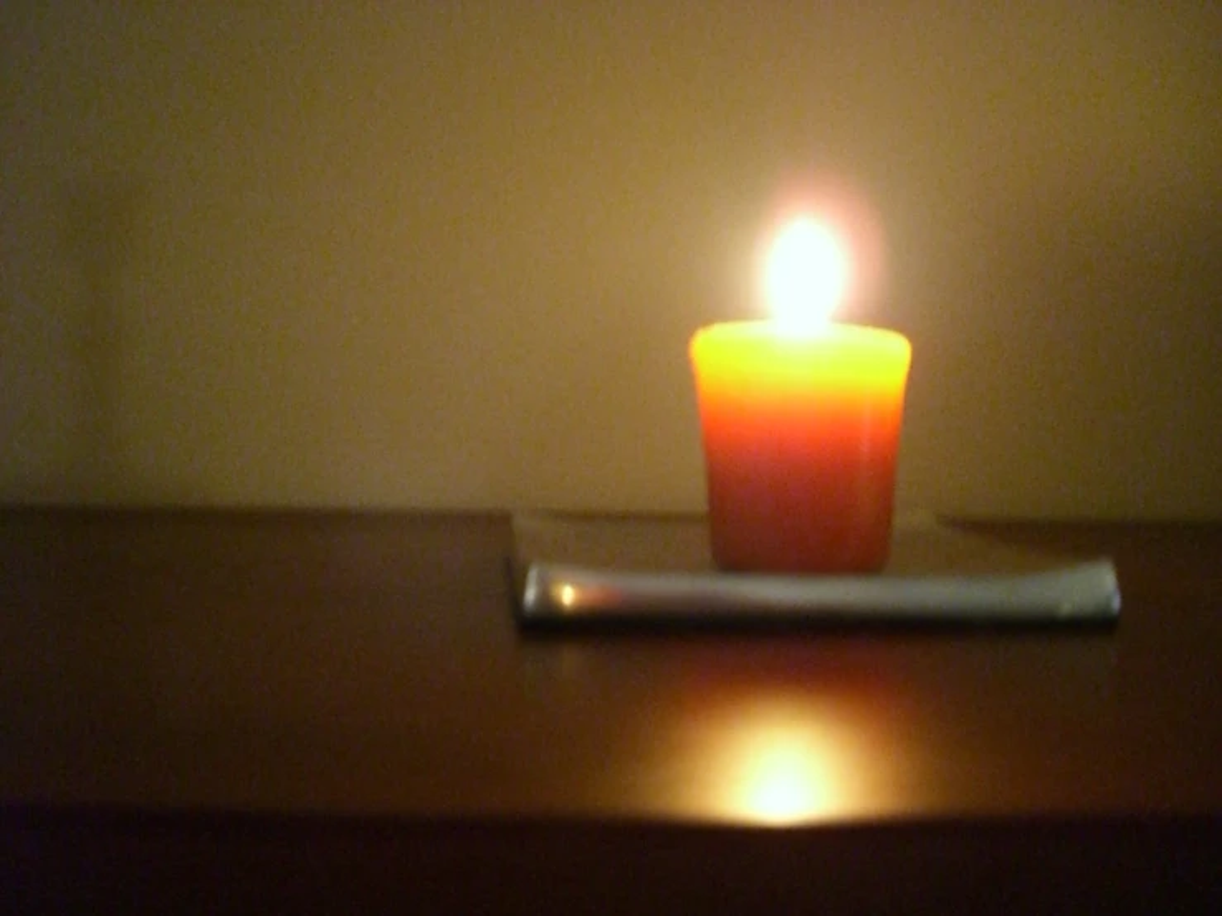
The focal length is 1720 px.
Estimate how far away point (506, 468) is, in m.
0.476
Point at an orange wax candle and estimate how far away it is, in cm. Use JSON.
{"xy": [801, 443], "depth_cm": 34.8}
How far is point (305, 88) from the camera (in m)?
0.458
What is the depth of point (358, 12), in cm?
45.7
